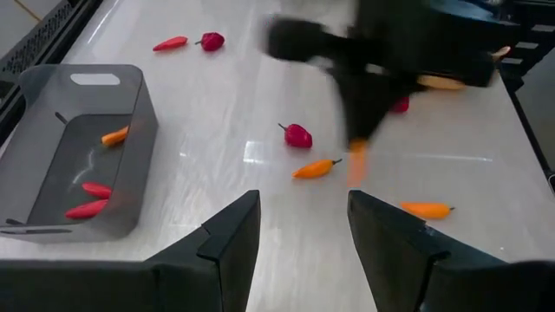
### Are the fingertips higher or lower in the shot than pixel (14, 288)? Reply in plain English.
The fingertips are higher in the shot.

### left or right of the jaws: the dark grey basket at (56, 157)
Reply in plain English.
To line up with the dark grey basket, the gripper must shift left.

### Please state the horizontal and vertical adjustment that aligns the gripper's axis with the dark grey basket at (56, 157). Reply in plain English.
Aligning the claw with the dark grey basket at (56, 157) in the gripper frame takes 0.296 meters to the left and 0.064 meters down.

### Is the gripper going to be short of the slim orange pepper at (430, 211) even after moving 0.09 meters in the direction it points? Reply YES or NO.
YES.

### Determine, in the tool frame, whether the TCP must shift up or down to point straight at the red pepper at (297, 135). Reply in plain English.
To aim directly at the red pepper at (297, 135), the end effector must shift, in its own frame, down.

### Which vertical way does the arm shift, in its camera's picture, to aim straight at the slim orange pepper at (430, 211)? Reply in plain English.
As shown by the wrist cam, the gripper reaches the slim orange pepper at (430, 211) in aim by moving down.

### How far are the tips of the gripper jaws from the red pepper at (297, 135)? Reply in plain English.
The distance from the fingertips to the red pepper at (297, 135) is 0.260 meters.

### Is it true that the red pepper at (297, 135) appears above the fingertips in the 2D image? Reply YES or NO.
YES.

